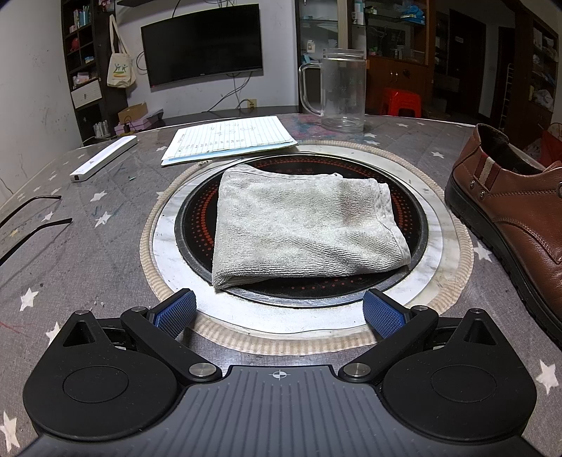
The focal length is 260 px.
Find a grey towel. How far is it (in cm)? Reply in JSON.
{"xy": [280, 226], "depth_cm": 20.7}
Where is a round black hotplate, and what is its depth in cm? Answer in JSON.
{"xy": [196, 223], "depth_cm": 23.4}
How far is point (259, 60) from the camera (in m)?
1.96
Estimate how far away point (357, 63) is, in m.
0.35
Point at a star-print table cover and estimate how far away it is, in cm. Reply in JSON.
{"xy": [84, 264], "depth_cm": 19.0}
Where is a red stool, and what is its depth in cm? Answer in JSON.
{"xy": [395, 99], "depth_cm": 190.5}
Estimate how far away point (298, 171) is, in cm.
30.8
